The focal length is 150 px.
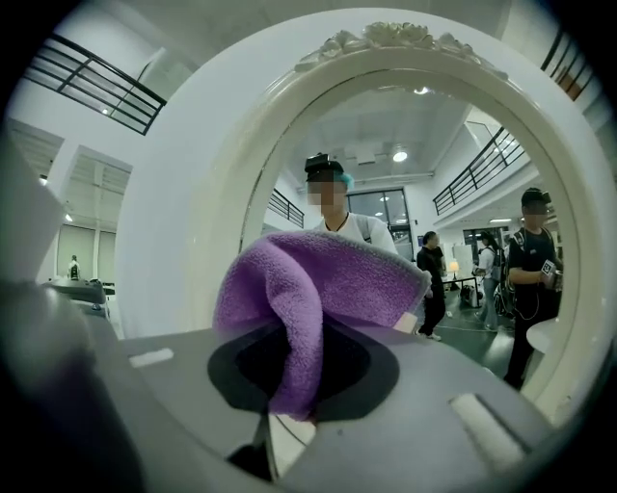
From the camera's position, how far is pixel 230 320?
0.320ft

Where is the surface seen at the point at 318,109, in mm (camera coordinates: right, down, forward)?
(12, -159, 138)

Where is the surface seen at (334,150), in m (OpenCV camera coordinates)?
(0.909, -3.257, 4.632)

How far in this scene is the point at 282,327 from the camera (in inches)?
3.06

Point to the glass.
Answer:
(463, 221)

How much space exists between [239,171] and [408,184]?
7123 mm

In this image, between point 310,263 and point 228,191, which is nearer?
point 310,263

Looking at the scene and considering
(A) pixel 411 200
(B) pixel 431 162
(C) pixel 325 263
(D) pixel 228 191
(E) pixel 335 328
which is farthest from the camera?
(A) pixel 411 200

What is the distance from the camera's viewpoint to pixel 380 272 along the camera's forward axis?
0.304 ft

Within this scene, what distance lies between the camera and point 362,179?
18.144 feet

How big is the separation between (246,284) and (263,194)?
97 mm

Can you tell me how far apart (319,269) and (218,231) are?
9.8 cm

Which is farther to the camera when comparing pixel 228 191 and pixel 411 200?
pixel 411 200

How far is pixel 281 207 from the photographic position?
474.8cm

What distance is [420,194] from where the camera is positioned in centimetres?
504.9

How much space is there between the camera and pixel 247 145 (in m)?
0.12

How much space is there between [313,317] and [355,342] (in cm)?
2.8

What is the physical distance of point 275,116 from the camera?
0.12 metres

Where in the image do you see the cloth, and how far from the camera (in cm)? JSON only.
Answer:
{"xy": [317, 289], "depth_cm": 9.8}
